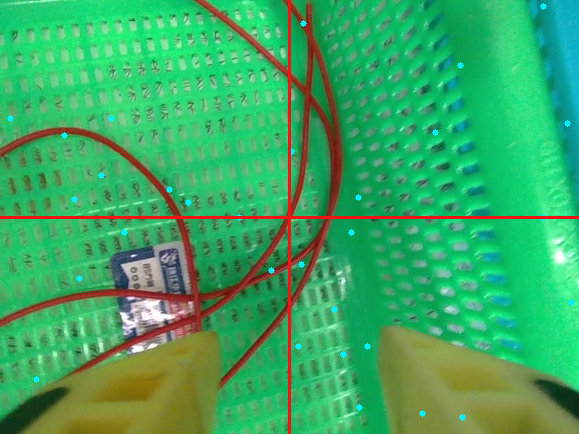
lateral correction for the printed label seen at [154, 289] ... left 0.07 m
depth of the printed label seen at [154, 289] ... 0.17 m
